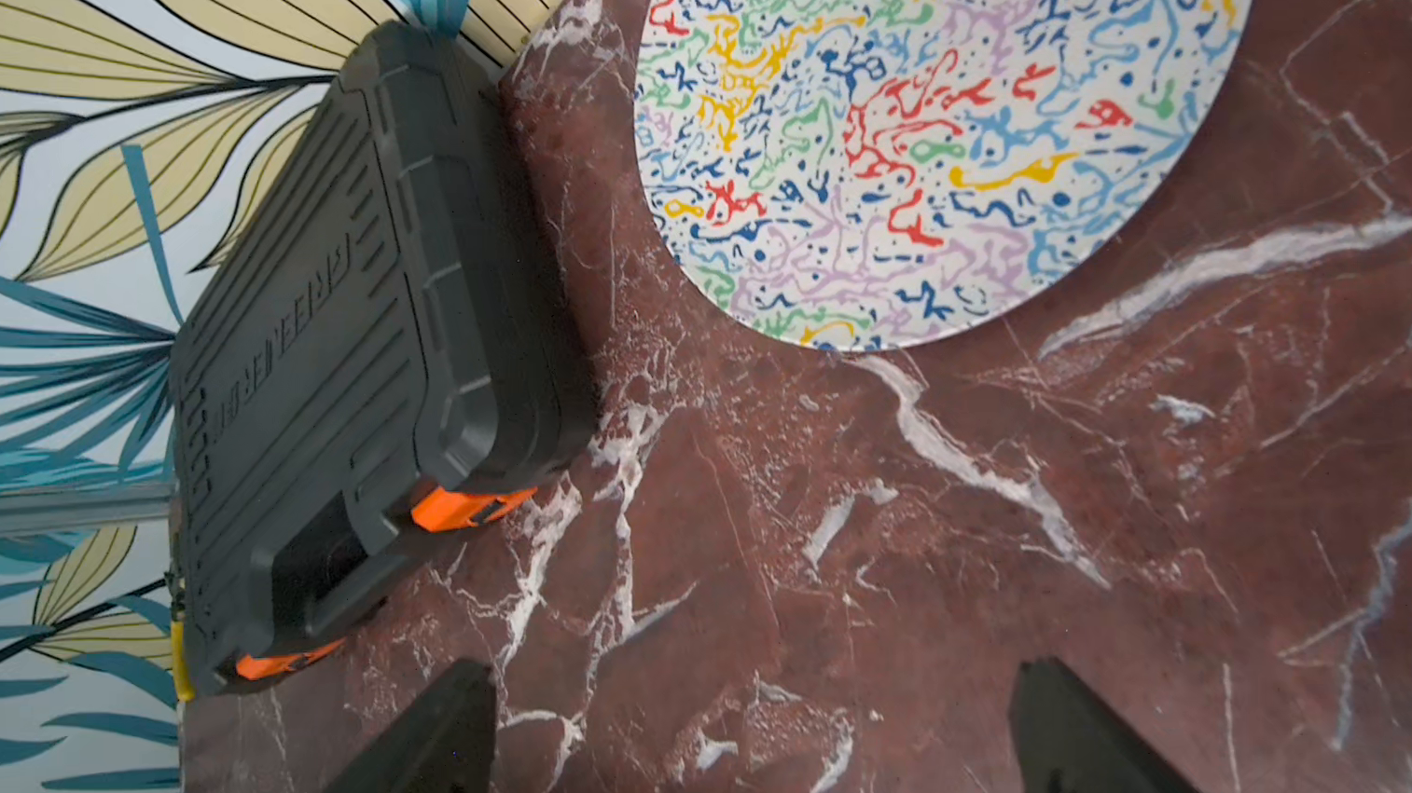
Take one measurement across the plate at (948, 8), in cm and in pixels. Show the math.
Physical span ≈ 25.2 cm
Opposite edges: (638, 66), (1228, 66)
Span in the image = 1228 - 638 = 590 px
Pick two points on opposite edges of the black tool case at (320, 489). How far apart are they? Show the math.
Physical span ≈ 39.4 cm
Opposite edges: (196, 691), (520, 164)
Span in the image = √((520 - 196)² + (691 - 164)²) = 619 px
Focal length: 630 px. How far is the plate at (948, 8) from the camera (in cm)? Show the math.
Distance = focal length · physical span / span in the image = 630 · 25.2 / 590 = 26.9 cm
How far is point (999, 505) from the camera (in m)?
0.229
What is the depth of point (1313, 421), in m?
0.184
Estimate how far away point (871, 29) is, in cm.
27.2
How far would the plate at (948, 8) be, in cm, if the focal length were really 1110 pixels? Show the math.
Distance = focal length · physical span / span in the image = 1110 · 25.2 / 590 = 47.4 cm
